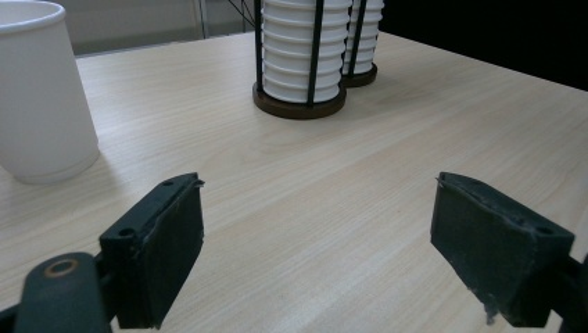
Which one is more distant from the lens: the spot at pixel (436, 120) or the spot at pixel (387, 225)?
the spot at pixel (436, 120)
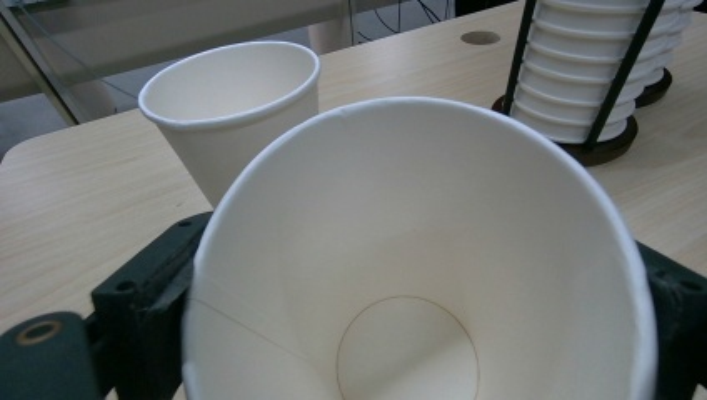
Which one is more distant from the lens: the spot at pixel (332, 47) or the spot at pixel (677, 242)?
the spot at pixel (332, 47)
